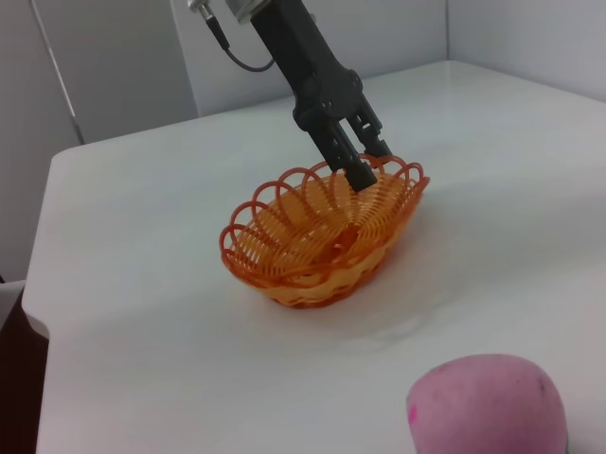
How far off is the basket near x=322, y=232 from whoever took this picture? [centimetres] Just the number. 42
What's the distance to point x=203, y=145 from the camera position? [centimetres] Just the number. 69
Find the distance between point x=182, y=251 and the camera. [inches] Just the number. 18
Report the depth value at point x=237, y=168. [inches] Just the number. 24
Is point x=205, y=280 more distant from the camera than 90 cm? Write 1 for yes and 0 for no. 0
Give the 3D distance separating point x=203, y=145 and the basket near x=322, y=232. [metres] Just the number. 0.32
